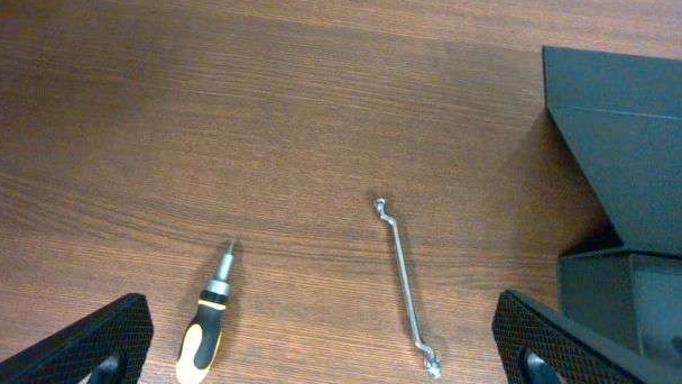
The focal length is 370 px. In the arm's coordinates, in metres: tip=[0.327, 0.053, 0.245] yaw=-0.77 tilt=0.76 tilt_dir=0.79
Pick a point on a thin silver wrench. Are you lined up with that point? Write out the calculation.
Thin silver wrench: pixel (432, 366)
Going straight down, the gripper lands at: (320, 300)
Error right in the picture ≈ 0.097 m
Error up in the picture ≈ -0.054 m
Picture right, in the arm's axes = (cos(yaw), sin(yaw)) = (cos(-0.77), sin(-0.77)) = (0.718, -0.696)
Picture up, in the arm's axes = (-sin(yaw), cos(yaw)) = (0.696, 0.718)
Move = error right × picture right + error up × picture up = 0.097 × (0.718, -0.696) + (-0.054) × (0.696, 0.718) = (0.032, -0.106) m
Target = tip + move = (0.327, 0.053) + (0.032, -0.106) = (0.359, -0.053) m
Length of the move = √(0.032² + (-0.106)²) = 0.111 m
Lined up (within 0.02 m)? 0.111 ≥ 0.02, so no
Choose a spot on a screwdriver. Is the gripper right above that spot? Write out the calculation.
Screwdriver: pixel (203, 334)
Going straight down, the gripper lands at: (320, 300)
Error right in the picture ≈ -0.097 m
Error up in the picture ≈ -0.027 m
Picture right, in the arm's axes = (cos(yaw), sin(yaw)) = (cos(-0.77), sin(-0.77)) = (0.718, -0.696)
Picture up, in the arm's axes = (-sin(yaw), cos(yaw)) = (0.696, 0.718)
Move = error right × picture right + error up × picture up = -0.097 × (0.718, -0.696) + (-0.027) × (0.696, 0.718) = (-0.088, 0.048) m
Target = tip + move = (0.327, 0.053) + (-0.088, 0.048) = (0.239, 0.101) m
Length of the move = √((-0.088)² + 0.048²) = 0.100 m
Lined up (within 0.02 m)? 0.100 ≥ 0.02, so no
